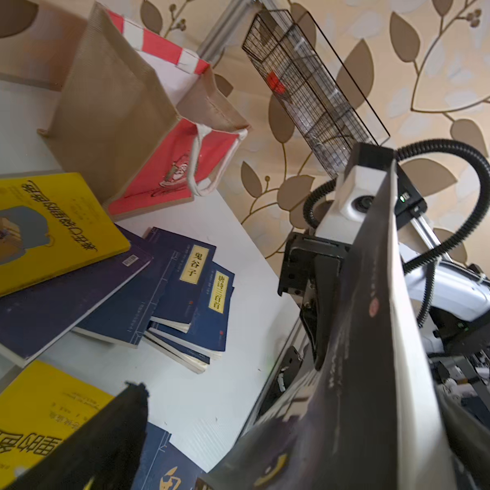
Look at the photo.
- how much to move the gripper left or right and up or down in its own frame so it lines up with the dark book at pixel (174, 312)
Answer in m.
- The in-plane displacement from the gripper axis to the dark book at pixel (174, 312) amounts to 0.173 metres left and 0.198 metres down.
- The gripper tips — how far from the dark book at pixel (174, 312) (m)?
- About 0.383 metres from the dark book at pixel (174, 312).
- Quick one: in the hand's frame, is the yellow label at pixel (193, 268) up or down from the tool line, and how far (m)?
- The up/down move of the end effector in its own frame that lines it up with the yellow label at pixel (193, 268) is 0.181 metres down.
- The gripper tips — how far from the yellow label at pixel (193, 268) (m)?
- About 0.449 metres from the yellow label at pixel (193, 268).
